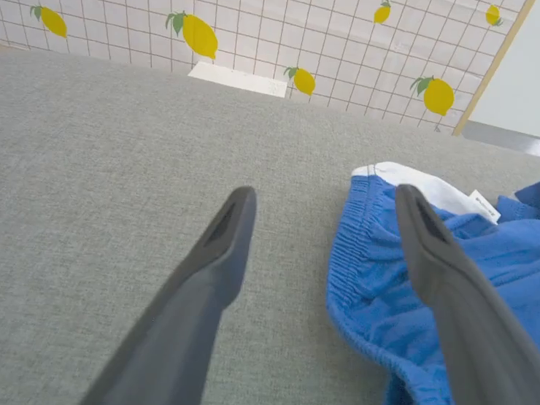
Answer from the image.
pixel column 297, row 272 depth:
0.211 metres
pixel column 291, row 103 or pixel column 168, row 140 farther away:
pixel column 291, row 103
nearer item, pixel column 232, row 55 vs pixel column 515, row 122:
pixel column 232, row 55
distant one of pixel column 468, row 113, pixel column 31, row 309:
pixel column 468, row 113
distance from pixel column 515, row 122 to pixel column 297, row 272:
1.155 metres
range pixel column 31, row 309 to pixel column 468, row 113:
0.945 metres
